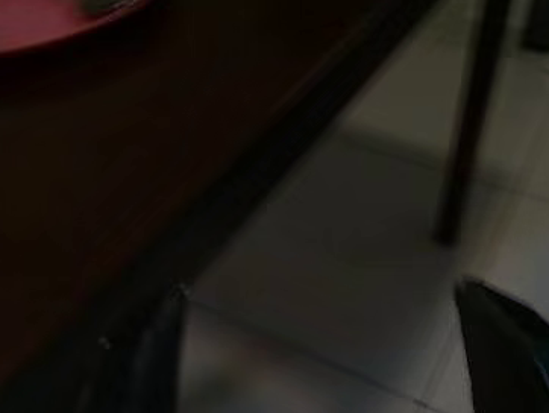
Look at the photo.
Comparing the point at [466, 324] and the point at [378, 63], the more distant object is the point at [378, 63].
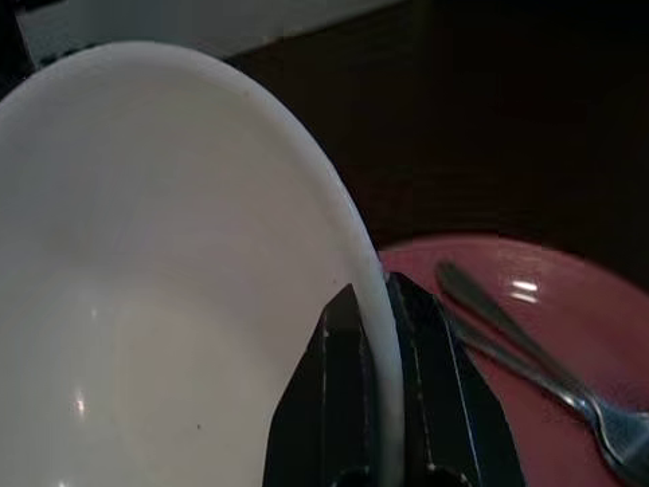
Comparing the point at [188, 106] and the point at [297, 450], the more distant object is the point at [188, 106].
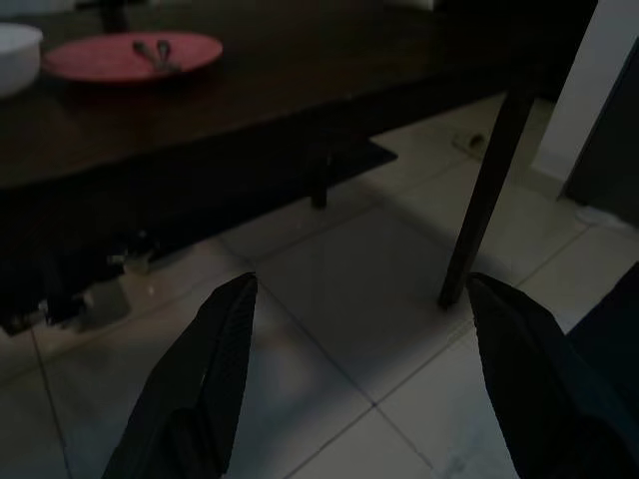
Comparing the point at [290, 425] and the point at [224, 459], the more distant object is the point at [290, 425].
